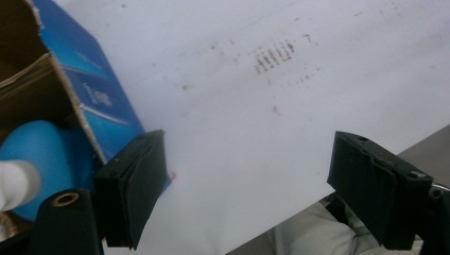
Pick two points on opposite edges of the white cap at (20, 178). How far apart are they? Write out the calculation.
Real size ≈ 3.1 cm
Endpoints: (20, 159), (20, 205)
Apparent size = 205 − 159 = 46 px
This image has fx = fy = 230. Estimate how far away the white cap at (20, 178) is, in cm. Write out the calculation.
Distance from the camera = focal length × real size ÷ apparent size = 230 × 3.1 ÷ 46 = 15.5 cm
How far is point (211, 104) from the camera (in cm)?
35.7
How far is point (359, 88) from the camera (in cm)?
37.6
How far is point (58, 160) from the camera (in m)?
0.184
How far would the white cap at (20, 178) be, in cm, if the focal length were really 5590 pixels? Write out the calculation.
Distance from the camera = focal length × real size ÷ apparent size = 5590 × 3.1 ÷ 46 = 376.7 cm
